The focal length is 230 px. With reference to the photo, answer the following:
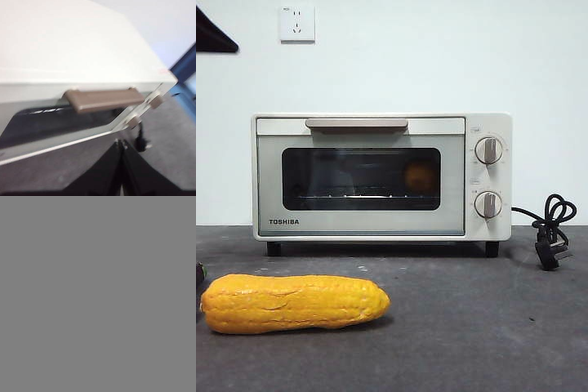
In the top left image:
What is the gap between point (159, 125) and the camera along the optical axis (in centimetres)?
70.8

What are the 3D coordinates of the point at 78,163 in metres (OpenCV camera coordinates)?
(-0.037, 0.127, 0.440)

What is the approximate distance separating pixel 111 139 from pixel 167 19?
0.685 metres

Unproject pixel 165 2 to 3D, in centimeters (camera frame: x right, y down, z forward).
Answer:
(26.8, -37.7, 88.1)

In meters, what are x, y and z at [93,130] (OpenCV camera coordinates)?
(-0.008, 0.063, 0.440)

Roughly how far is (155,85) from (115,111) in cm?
8.6

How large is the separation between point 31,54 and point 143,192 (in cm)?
19.7

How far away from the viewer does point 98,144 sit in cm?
50.6

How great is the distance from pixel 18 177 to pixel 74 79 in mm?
206

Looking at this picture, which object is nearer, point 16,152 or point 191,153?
point 16,152

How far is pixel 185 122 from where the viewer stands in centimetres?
83.0

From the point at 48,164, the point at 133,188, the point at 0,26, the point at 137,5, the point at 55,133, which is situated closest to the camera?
the point at 133,188

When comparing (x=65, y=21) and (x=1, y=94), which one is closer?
(x=1, y=94)

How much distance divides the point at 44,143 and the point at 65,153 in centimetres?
8.9

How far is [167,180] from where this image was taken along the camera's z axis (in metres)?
0.083

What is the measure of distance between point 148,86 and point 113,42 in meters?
0.096

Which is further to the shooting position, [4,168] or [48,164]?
[48,164]

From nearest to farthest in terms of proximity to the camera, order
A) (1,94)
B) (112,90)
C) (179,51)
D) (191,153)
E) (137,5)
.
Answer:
1. (1,94)
2. (112,90)
3. (191,153)
4. (137,5)
5. (179,51)

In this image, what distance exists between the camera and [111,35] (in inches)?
15.65

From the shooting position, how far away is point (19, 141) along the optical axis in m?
0.312

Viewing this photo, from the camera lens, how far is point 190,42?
4.366 feet

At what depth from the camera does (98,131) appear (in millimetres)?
460

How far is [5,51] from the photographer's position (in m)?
0.219
